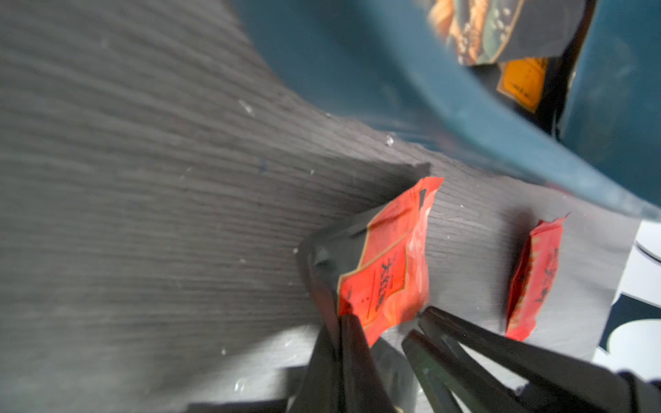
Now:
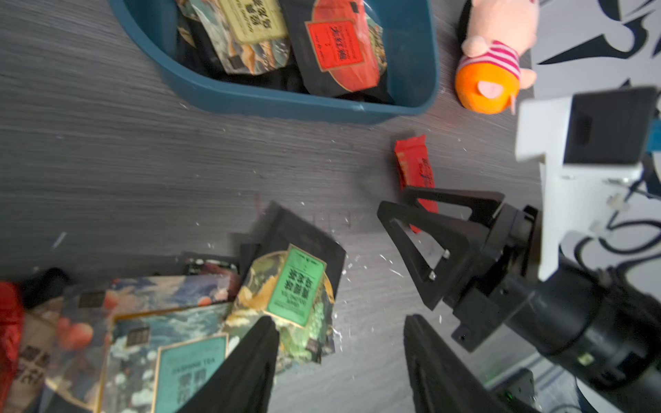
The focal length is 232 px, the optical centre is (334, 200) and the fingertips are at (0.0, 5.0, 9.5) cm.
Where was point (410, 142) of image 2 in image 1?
[551, 224]
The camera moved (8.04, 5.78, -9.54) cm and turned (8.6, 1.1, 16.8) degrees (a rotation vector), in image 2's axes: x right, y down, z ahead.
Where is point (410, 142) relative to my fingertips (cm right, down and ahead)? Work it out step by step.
Same point in image 1: (551, 224)
Lens distortion: small
Corrected for the turn = (551, 224) rotated by (-8.6, -1.1, -16.8) degrees = (547, 195)
Parallax in x = 547 − 410 = 137 px
Pixels from centre = 547 − 334 = 213 px
Depth = (focal length × move right − pixels from centre × move ahead) ÷ parallax = (232 × 8.04 − 213 × (-9.54)) ÷ 137 = (1865.28 − (-2032.02)) ÷ 137 = 3897.3 ÷ 137 = 28.4 cm
Right of the camera ≈ 9.4 cm
Down from the camera ≈ -6.6 cm
Offset = (right, down, depth) − fingertips = (9.4, -6.6, 28.4) − (0.0, 5.0, 9.5) = (9.4, -11.6, 18.9) cm
Between the fingers? no
